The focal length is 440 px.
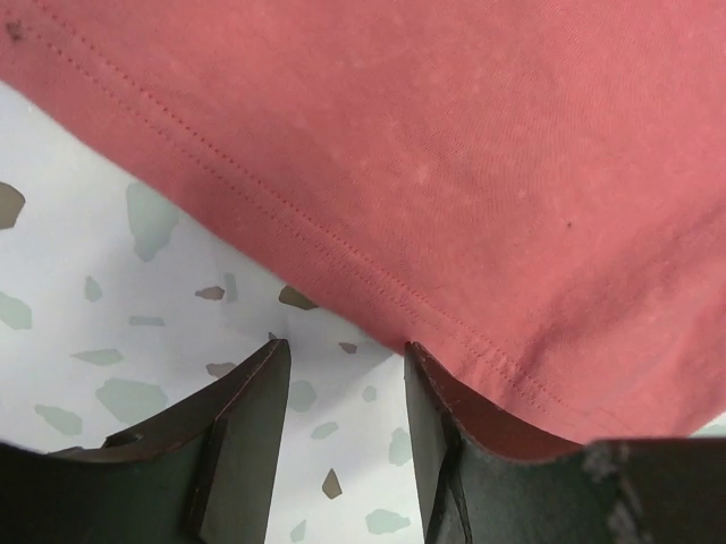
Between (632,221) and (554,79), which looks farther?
(632,221)

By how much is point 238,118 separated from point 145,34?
28mm

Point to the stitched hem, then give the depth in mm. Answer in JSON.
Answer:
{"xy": [354, 273], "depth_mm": 143}

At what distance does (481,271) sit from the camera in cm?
15.0

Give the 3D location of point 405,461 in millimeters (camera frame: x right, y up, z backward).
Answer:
(15, -79, -187)

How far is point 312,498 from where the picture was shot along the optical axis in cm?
18.9

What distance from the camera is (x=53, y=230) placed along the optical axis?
0.123 meters

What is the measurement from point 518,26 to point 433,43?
2.4cm

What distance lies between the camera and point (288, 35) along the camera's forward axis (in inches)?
4.37

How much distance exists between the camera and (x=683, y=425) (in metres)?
0.195

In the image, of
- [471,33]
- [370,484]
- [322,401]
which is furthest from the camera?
[370,484]

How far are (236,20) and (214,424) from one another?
94 millimetres

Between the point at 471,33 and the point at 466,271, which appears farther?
the point at 466,271

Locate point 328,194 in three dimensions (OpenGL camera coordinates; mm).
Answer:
(-12, 24, -131)

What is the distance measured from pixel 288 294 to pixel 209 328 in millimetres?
29

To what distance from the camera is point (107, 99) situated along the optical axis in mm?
111

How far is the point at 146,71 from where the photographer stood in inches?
4.31

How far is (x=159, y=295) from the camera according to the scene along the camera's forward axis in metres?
0.137
